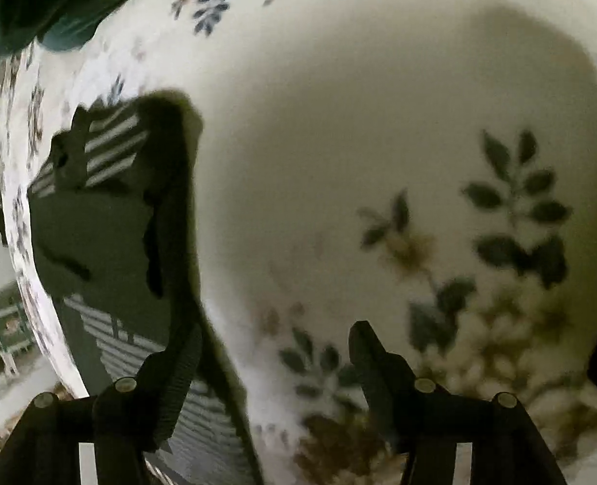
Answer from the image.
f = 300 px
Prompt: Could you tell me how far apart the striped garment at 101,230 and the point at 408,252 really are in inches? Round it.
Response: 11

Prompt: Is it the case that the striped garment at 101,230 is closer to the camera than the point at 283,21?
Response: No.

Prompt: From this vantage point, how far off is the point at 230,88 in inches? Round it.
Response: 8

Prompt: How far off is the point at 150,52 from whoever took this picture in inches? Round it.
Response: 9

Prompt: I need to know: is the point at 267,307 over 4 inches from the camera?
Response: Yes.

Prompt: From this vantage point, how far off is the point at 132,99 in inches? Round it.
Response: 9

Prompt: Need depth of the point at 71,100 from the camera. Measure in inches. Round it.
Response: 12

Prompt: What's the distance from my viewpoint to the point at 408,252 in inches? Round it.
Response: 6

